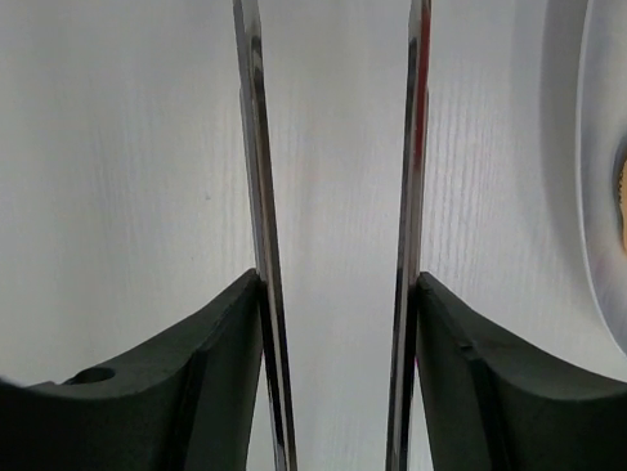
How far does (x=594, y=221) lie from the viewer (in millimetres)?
253

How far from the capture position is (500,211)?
0.277 m

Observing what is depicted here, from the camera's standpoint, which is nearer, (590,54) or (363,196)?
(590,54)

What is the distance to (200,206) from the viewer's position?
29.4 centimetres

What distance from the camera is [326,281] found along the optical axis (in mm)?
303

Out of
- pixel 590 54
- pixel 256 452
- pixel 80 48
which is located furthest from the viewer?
pixel 256 452

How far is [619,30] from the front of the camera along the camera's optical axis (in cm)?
22.8

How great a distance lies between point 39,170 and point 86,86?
0.058 m

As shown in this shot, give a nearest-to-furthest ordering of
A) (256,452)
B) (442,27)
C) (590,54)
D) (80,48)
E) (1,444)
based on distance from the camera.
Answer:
1. (1,444)
2. (590,54)
3. (442,27)
4. (80,48)
5. (256,452)

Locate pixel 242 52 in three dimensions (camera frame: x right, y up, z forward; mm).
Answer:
(-37, 96, 262)

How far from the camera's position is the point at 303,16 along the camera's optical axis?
25.2 centimetres

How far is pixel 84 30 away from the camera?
0.871 feet

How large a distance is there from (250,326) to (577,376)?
7.3 centimetres

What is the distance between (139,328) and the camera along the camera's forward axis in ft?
1.073

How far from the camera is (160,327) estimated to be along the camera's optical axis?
12.81 inches

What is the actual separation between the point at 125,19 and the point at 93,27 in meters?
0.018

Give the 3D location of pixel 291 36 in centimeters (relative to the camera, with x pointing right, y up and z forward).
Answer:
(-1.1, 10.3, 25.6)

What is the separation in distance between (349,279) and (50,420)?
0.850ft

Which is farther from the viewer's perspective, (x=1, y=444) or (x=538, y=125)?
(x=538, y=125)

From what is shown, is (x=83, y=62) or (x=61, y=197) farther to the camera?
(x=61, y=197)

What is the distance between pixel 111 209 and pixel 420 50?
196 millimetres

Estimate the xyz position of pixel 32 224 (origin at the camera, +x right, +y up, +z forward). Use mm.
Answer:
(-166, 7, 308)

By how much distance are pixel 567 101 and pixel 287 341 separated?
215mm
